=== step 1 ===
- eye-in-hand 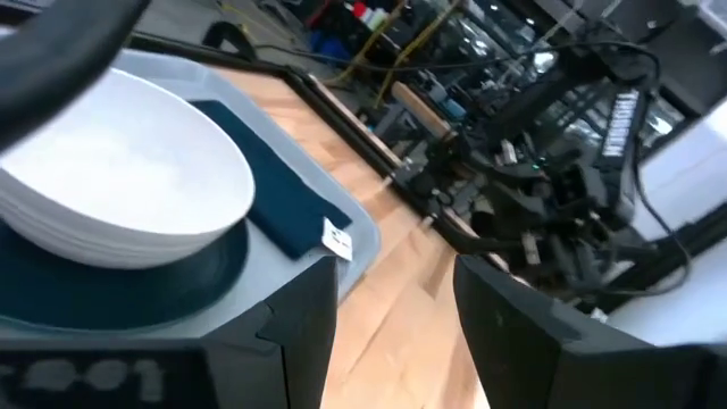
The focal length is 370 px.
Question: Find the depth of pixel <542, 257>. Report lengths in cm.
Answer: 42.7

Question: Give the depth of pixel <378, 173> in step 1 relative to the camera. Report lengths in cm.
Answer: 72.9

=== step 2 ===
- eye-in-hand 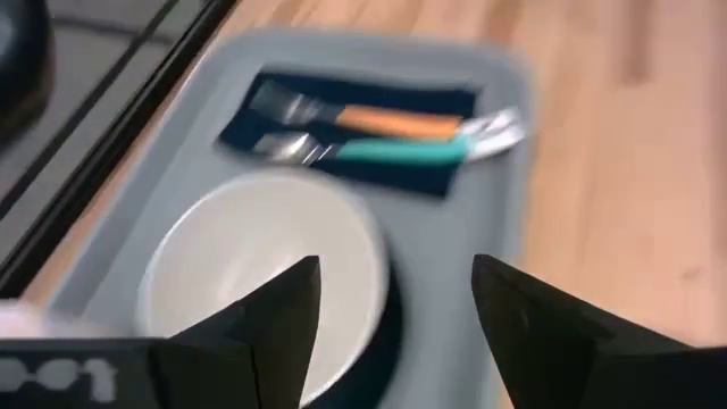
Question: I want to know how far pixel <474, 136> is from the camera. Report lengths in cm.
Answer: 32.5

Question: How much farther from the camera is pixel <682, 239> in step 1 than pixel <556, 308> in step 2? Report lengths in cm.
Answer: 50.2

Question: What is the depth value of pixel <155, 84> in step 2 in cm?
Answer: 43.0

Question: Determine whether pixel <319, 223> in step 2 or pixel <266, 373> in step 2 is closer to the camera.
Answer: pixel <266, 373> in step 2

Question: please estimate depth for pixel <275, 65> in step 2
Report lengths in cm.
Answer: 42.4

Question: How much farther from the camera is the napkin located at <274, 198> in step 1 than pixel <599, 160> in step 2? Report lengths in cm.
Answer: 8.0

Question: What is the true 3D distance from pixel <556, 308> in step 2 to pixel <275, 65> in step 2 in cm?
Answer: 42.3

